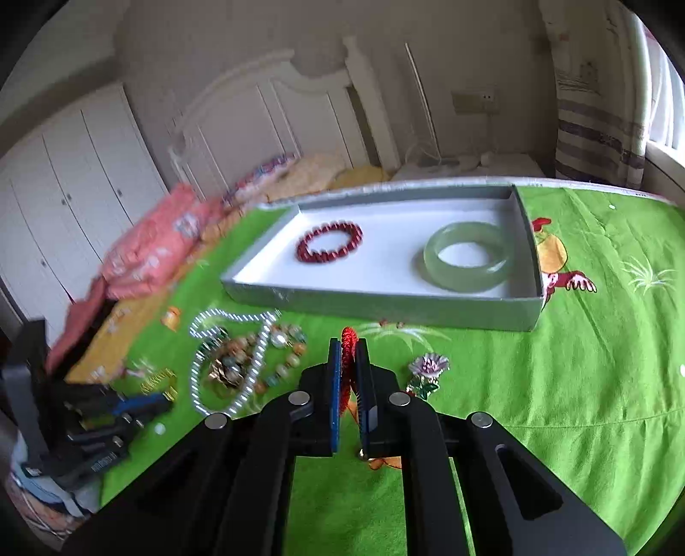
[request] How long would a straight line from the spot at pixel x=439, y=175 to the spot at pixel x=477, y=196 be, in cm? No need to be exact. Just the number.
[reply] 56
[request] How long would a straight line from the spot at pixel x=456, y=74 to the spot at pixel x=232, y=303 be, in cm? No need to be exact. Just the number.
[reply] 98
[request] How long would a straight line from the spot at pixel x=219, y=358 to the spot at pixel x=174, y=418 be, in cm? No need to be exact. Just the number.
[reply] 8
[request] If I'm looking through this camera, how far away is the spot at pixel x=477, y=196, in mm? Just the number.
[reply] 253
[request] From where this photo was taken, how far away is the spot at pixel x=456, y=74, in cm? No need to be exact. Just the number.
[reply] 64
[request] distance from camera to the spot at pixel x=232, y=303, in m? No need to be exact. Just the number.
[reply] 0.28
